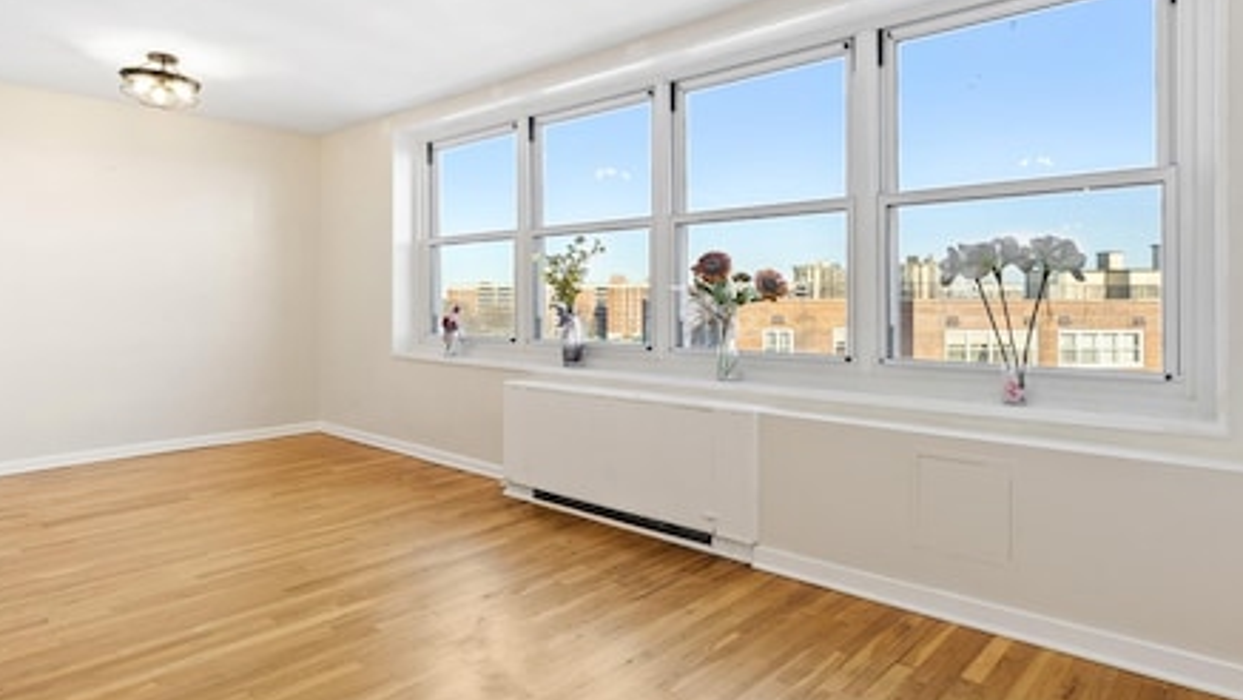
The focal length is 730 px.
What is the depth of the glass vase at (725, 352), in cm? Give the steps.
Edges: (725, 318), (727, 381)
True size ≈ 33.5 cm
Size in pixels = √((727 − 725)² + (381 − 318)²) = 63 px
Distance from the camera = focal length × true size ÷ size in pixels = 730 × 33.5 ÷ 63 = 388.2 cm
